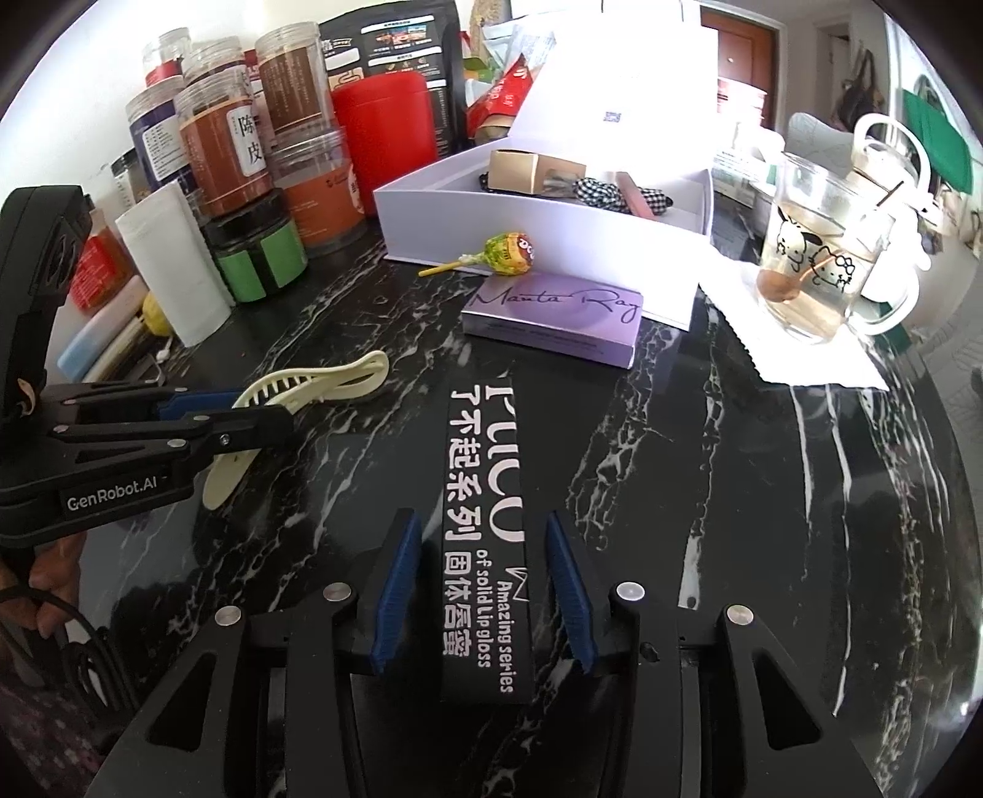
**Question:** To get to the purple box at [553, 313] in this view, which way must the hair clip slide, left or right?
**Answer:** right

**Question:** Is the long black lip gloss box at [483, 491] to the right of the hair clip or to the left of it, in the image?
**Answer:** right

**Question:** Which direction, right or left, gets the hair clip over to the open white box at [523, 228]?
**Answer:** right

